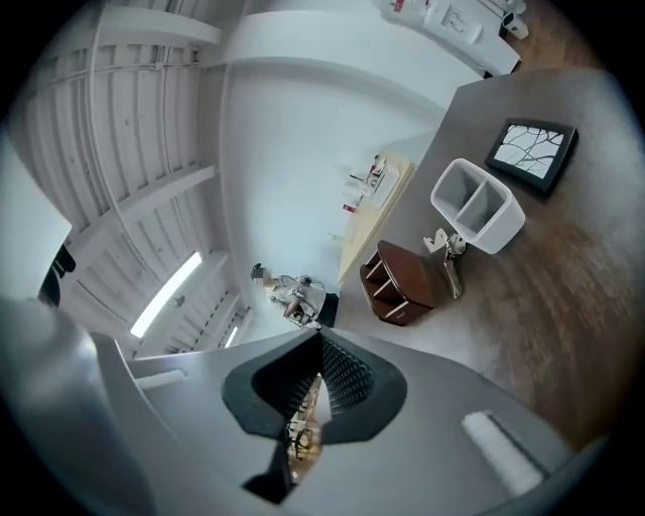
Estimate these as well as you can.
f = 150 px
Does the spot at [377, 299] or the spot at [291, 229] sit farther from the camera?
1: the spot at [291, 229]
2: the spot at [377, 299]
1
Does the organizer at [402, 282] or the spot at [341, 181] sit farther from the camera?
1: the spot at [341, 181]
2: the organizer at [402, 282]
1
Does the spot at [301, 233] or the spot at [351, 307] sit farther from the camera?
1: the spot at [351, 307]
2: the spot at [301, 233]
2
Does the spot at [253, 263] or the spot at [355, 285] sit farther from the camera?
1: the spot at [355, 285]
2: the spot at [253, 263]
2
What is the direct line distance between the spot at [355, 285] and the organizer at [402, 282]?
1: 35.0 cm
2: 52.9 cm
2
